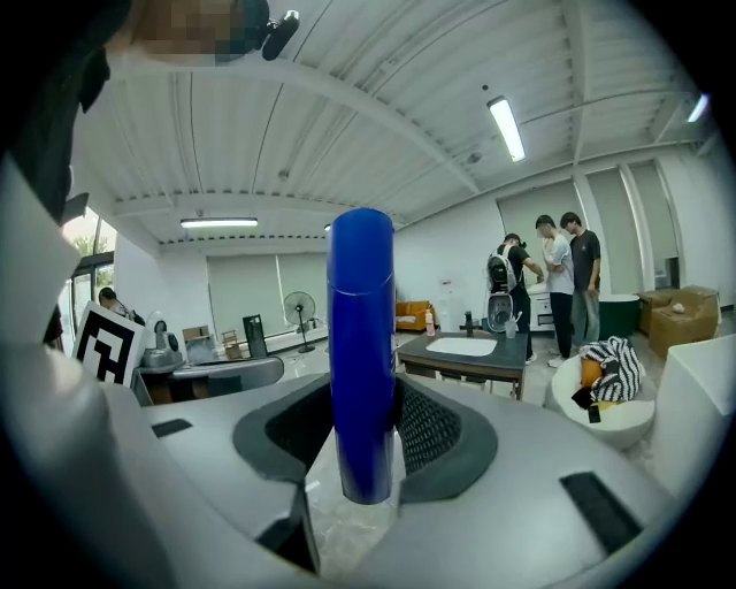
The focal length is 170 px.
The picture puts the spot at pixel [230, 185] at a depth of 1.70 metres.
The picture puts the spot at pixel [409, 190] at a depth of 2.79 metres.
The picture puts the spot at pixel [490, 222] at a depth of 2.76 metres.
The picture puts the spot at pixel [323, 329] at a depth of 4.41 metres.
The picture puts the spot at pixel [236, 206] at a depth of 1.93 metres.
